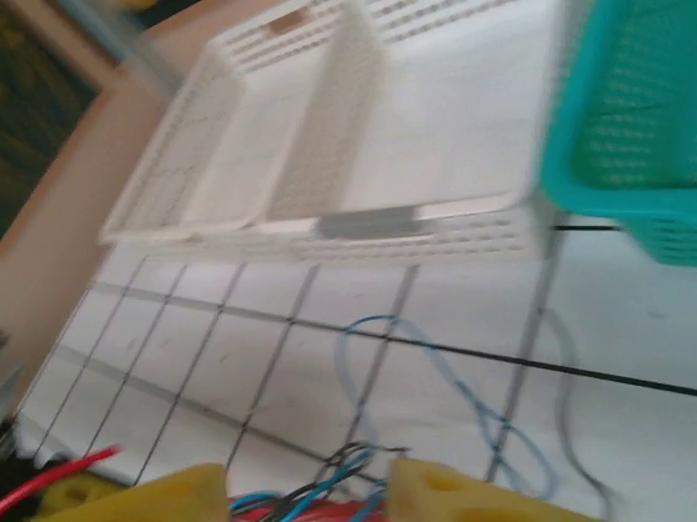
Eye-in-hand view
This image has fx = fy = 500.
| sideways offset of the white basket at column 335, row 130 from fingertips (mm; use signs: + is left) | -33 |
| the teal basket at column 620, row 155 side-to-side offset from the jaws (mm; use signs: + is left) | -175 |
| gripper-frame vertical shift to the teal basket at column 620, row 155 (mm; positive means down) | -26 |
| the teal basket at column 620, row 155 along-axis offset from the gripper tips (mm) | 210 |
